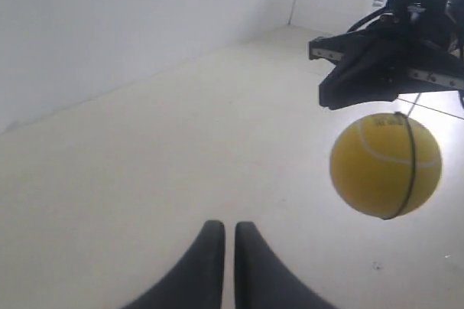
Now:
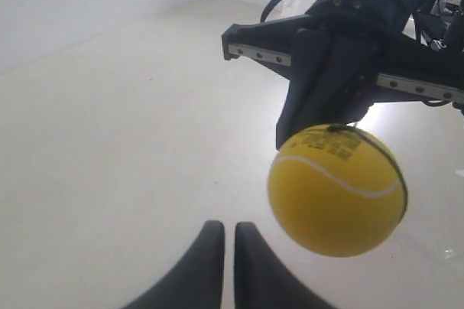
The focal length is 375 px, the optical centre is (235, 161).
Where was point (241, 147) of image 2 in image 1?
[308, 170]
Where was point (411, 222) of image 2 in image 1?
out of view
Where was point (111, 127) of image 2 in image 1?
[195, 144]
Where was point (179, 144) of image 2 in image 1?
[253, 164]
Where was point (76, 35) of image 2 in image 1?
[169, 62]
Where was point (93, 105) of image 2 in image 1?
[181, 124]
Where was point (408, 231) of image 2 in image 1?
out of view
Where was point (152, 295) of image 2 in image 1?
on the gripper
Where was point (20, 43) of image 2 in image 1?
[126, 68]
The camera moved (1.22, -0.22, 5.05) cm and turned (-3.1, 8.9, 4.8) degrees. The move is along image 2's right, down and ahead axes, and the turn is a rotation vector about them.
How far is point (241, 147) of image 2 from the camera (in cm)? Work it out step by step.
Same point in image 1: (308, 170)
Lens distortion: small
Without the rotation = (308, 170) rotated by (3.1, -8.9, -4.8) degrees = (249, 146)
Disparity in x = 249 - 241 = 8 px, too small to triangulate
Depth ≈ 47.7 cm
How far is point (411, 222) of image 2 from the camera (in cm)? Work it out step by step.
Same point in image 1: out of view, so can't triangulate
Depth ≈ 40.3 cm
